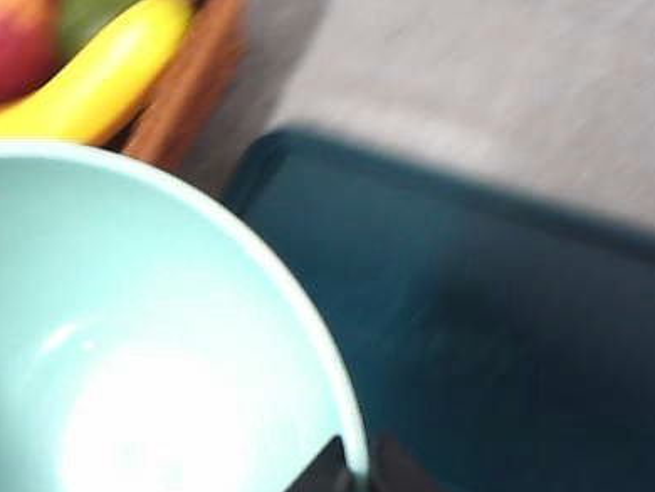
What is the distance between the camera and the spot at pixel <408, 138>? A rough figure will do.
About 39 cm.
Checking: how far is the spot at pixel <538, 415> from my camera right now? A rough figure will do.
The depth is 32 cm.
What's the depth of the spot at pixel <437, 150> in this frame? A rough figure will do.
Its depth is about 38 cm.
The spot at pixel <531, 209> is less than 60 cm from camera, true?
yes
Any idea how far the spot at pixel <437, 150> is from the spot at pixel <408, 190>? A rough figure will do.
3 cm
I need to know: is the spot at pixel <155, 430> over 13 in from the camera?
no
